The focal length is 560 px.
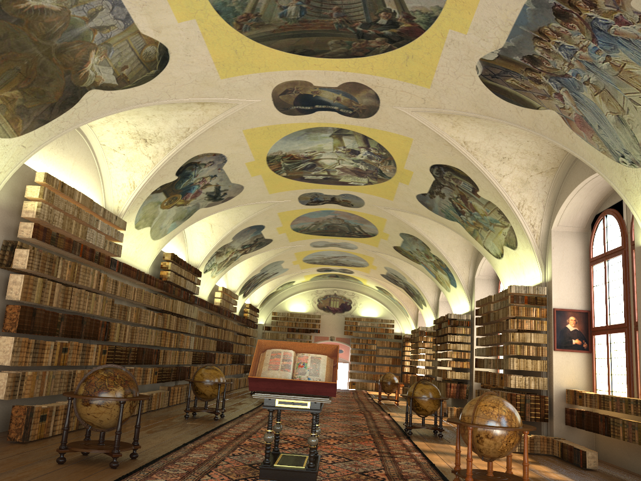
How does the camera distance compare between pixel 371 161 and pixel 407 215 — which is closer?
pixel 371 161

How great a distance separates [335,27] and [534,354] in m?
8.59

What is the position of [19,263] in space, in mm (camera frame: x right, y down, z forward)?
(-5390, 210, 9926)

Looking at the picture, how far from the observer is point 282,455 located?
8818mm

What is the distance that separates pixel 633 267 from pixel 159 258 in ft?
45.6

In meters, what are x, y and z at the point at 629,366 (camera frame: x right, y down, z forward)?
(6.24, 2.31, 11.21)

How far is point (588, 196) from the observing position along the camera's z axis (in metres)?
12.6

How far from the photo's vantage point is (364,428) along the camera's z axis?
14.8m

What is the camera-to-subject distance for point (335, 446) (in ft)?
37.3

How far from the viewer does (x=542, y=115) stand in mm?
9924

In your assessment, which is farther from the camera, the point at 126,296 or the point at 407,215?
the point at 407,215

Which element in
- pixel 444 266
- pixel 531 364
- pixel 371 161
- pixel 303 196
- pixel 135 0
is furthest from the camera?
pixel 444 266

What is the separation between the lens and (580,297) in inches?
522

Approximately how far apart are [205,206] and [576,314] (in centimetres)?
1118

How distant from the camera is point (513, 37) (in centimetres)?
862

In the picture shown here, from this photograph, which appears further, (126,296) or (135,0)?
(126,296)

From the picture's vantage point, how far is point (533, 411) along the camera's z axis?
12.7 meters

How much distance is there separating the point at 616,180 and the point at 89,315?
1192 centimetres

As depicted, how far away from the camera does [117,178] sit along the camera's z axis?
14.0m

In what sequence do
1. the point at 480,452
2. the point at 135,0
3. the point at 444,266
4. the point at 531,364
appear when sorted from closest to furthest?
the point at 480,452 < the point at 135,0 < the point at 531,364 < the point at 444,266

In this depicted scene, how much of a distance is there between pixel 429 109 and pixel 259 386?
7125mm

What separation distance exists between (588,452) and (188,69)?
10.7 metres

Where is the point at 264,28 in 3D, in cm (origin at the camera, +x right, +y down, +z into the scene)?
(-99, -396, 985)
